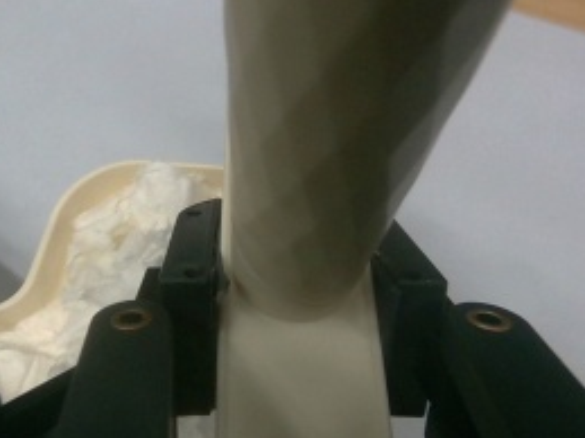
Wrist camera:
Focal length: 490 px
Find the real distance, not the image one, between the surface at (44, 3) and the surface at (30, 202).
Answer:
18.4 centimeters
Need to know if the surface at (44, 3) is further from the camera than the surface at (335, 355).
Answer:
Yes
How far is the surface at (308, 344) from me, looking through this camera?
Answer:
7.9 centimeters
distance from the surface at (7, 317) to the surface at (226, 290)?
Answer:
13.0 centimeters
